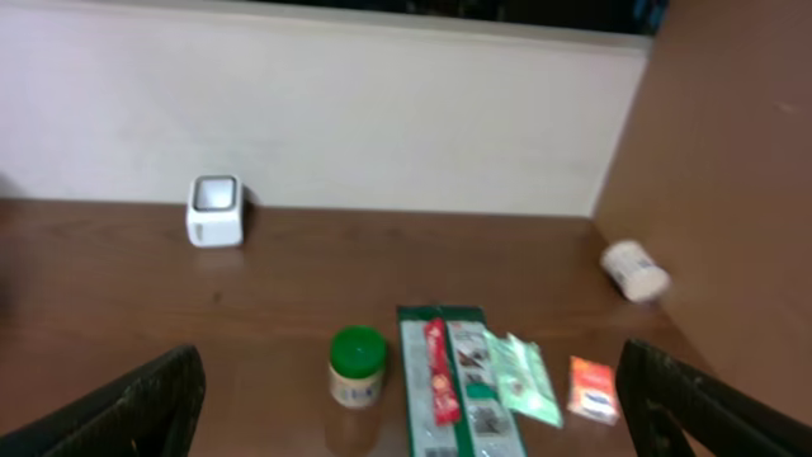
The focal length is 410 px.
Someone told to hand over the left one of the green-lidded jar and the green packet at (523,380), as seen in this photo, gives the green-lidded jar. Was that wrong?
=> No
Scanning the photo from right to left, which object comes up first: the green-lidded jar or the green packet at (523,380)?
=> The green packet
